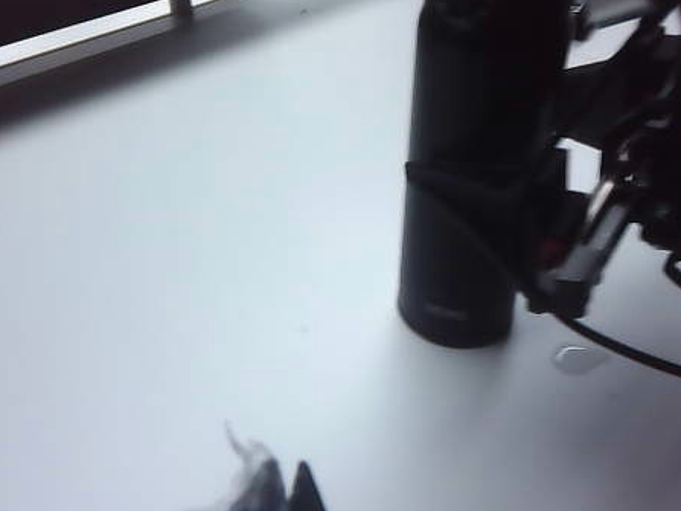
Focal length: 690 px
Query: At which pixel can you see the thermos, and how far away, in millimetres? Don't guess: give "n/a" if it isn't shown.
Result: (474, 136), 293mm
